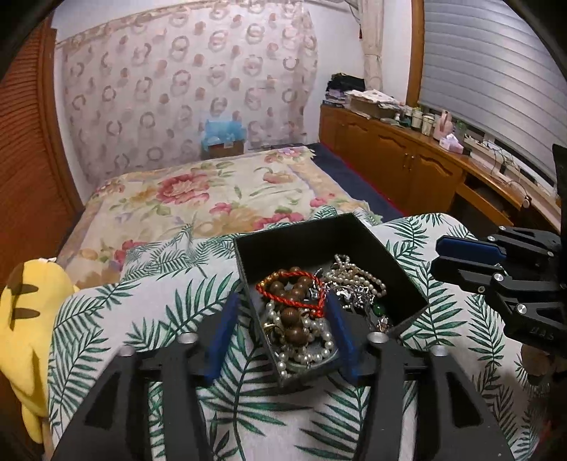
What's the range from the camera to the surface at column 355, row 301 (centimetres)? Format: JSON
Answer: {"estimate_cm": 19.1}
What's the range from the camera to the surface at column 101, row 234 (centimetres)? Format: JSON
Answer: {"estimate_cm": 62.9}
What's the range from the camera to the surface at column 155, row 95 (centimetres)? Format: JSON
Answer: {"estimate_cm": 124.4}
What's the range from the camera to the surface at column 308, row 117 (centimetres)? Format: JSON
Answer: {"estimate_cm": 191.6}
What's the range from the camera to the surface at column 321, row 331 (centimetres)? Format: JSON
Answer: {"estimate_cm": 17.5}
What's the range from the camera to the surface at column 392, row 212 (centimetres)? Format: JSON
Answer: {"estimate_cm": 83.9}
